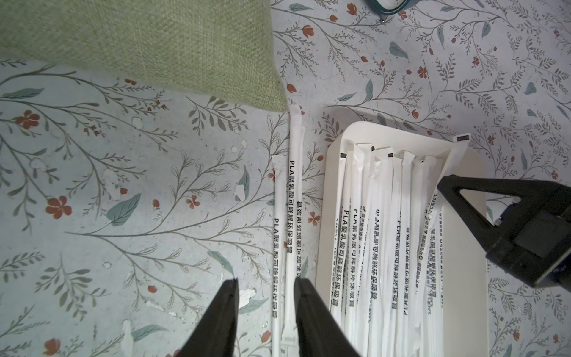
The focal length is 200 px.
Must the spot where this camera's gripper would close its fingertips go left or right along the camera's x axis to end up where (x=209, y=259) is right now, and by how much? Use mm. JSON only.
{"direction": "left", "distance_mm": 58}

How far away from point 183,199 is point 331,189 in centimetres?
14.6

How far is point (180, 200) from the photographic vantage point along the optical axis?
188 mm

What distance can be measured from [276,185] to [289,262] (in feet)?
0.246

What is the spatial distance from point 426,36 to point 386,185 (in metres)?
0.209

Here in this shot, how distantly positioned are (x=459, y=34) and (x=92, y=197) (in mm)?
487

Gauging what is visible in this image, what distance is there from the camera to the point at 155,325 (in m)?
0.174

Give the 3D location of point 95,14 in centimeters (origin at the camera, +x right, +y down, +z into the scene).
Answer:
(-9.3, -8.0, 10.5)

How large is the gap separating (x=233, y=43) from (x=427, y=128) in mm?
263

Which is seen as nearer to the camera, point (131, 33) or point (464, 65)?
point (131, 33)

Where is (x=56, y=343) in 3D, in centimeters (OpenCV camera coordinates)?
(-17.1, 12.5, 15.9)

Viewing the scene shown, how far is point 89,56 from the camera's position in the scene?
118 millimetres

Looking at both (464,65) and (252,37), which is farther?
(464,65)

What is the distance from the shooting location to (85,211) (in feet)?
0.562

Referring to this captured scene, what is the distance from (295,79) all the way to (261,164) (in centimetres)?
9.9

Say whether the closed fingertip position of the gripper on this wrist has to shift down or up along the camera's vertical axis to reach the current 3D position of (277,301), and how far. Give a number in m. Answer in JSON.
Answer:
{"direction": "down", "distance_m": 0.064}

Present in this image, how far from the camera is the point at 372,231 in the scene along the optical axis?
21.4 centimetres

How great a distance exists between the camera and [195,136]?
19.6 centimetres

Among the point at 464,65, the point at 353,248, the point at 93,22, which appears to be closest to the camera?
the point at 93,22

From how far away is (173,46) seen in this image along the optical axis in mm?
118

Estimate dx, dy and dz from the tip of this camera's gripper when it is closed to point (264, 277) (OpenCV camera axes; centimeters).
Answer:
(-0.7, 4.3, 10.2)

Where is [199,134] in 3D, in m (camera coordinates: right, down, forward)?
(-0.071, -0.039, 0.196)

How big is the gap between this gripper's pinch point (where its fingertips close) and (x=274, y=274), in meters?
0.110

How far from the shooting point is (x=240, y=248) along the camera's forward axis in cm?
19.5

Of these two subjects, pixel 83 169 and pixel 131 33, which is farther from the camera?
pixel 83 169

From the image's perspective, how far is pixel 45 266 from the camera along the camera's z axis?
0.162 meters

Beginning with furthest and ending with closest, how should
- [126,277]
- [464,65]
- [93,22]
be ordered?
[464,65], [126,277], [93,22]
